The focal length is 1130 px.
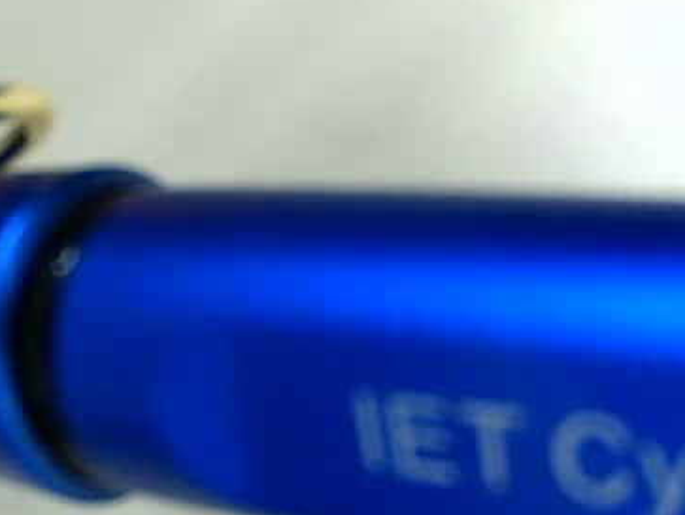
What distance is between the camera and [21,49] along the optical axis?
0.117m

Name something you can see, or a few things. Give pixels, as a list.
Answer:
- blue pen (417,376)

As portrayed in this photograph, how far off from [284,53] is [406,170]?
1.8 centimetres

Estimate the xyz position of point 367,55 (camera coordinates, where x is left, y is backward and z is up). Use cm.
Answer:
(-0.2, -8.5, 1.6)

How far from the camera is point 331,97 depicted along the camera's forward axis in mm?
86

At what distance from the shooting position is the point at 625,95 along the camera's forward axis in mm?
72

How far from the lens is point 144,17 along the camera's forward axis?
0.341ft

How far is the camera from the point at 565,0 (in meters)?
0.077

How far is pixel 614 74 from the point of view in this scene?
0.240 ft

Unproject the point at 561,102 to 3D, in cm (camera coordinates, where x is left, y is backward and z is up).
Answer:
(-1.5, -7.5, 1.1)

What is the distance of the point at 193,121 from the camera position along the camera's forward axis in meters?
0.095

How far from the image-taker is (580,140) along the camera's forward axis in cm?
7.3

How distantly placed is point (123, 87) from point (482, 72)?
0.039 metres
